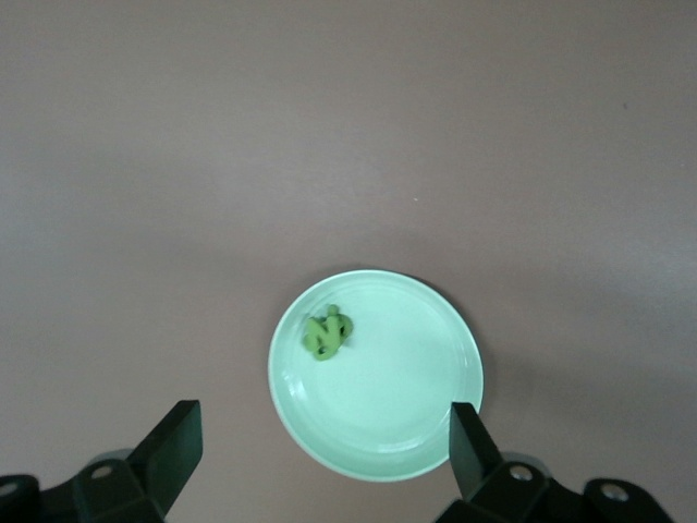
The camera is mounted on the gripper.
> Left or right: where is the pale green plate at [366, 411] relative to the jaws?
Right
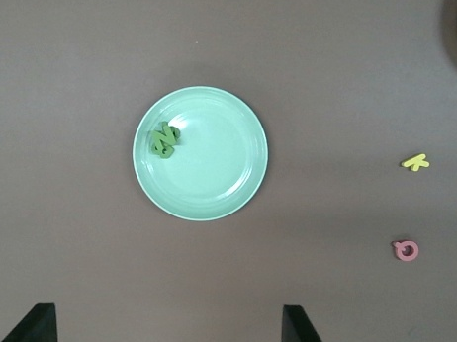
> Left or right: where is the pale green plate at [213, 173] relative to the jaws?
Right
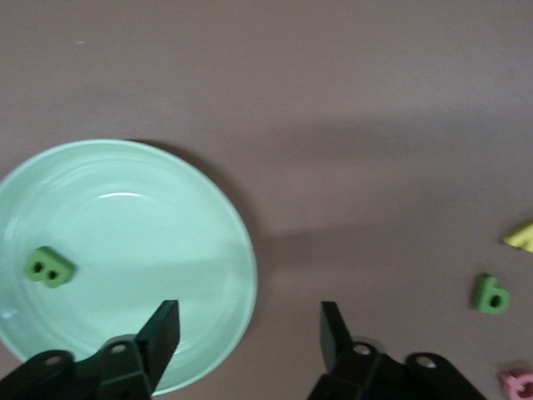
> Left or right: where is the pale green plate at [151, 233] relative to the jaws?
Left
